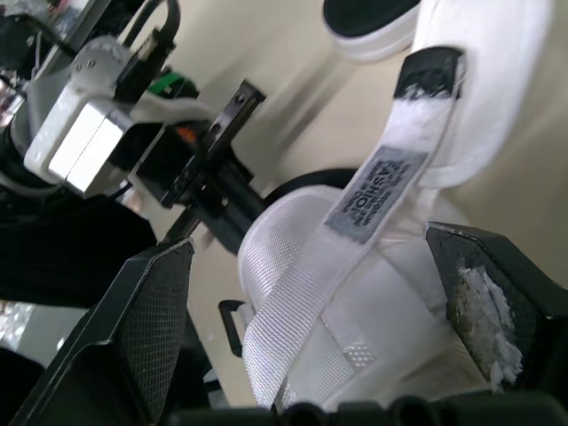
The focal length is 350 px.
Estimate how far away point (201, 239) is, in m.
0.26
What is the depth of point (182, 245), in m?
0.10
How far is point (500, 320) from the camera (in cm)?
6.7
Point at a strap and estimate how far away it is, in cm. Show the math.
Position in the image: (432, 71)
Edges: (252, 389), (454, 48)
Size in the image = √((454 − 252)² + (389 − 48)²) = 396 px
True size ≈ 12.7 cm
Depth = focal length × true size / size in the image = 350 × 12.7 / 396 = 11.2 cm
